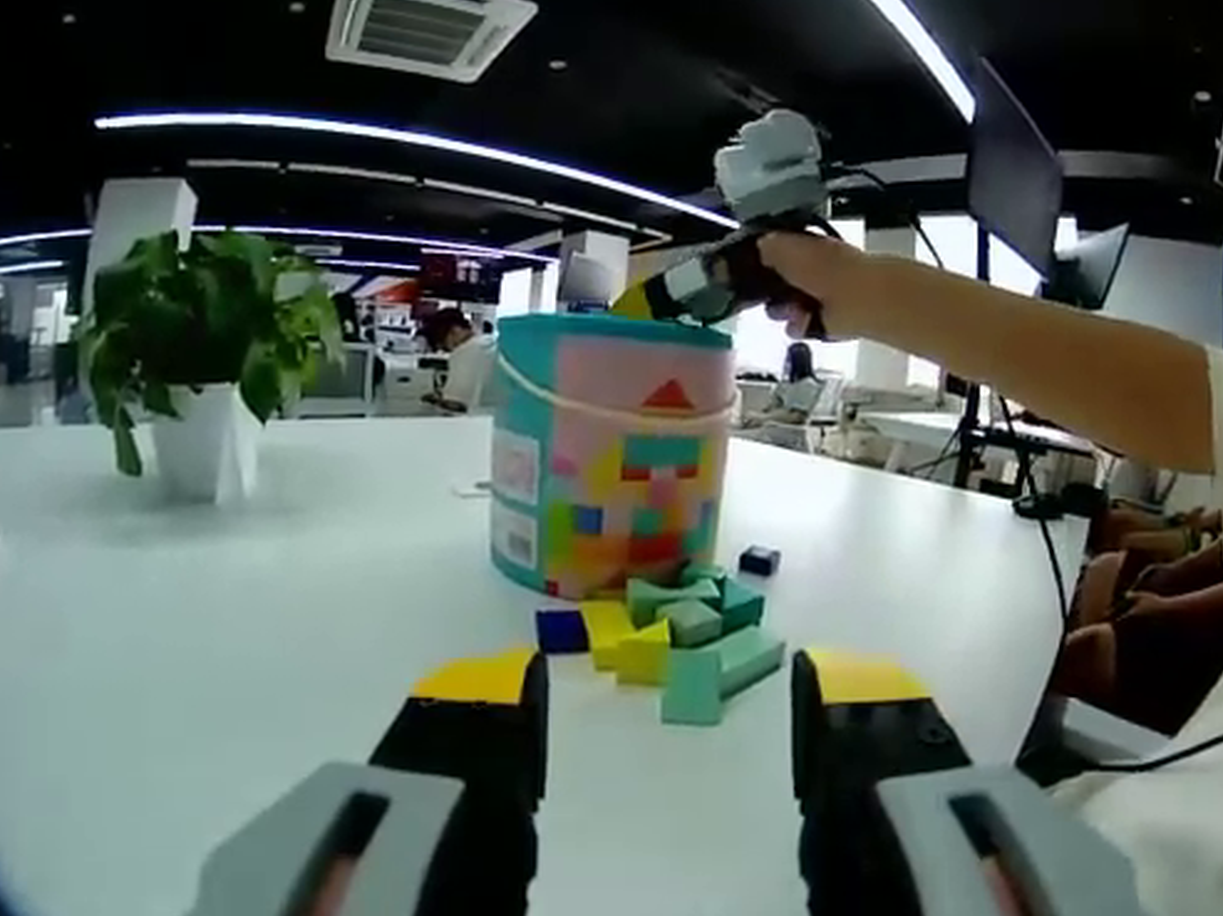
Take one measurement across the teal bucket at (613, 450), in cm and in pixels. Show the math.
Physical size ~ 17.7 cm
Edges: (492, 451), (728, 451)
Size in the image = 728 - 492 = 236 px
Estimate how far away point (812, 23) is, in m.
2.164
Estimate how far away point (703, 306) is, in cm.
34.4
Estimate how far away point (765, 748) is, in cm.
21.8
